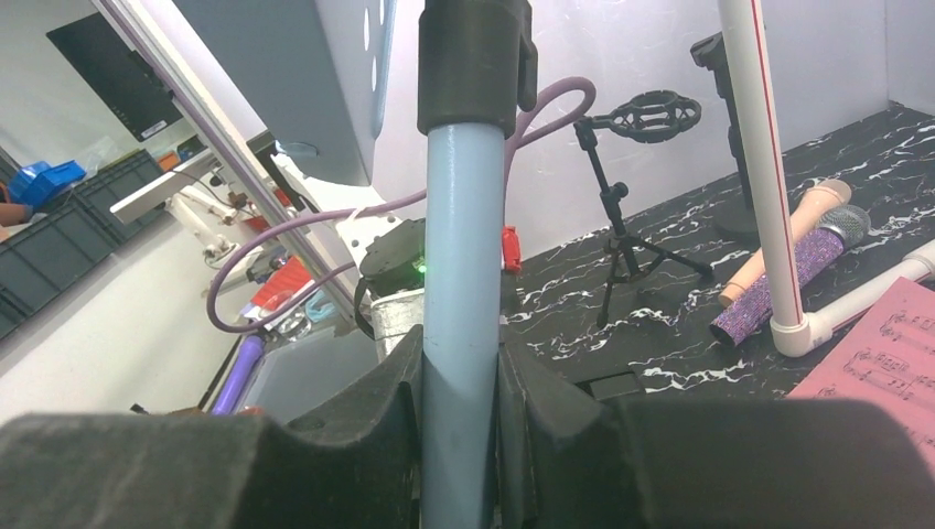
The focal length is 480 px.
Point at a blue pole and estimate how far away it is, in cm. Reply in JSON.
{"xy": [465, 143], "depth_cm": 11.7}
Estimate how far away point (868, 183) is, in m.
0.65
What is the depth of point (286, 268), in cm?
134.2
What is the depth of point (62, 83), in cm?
259.1
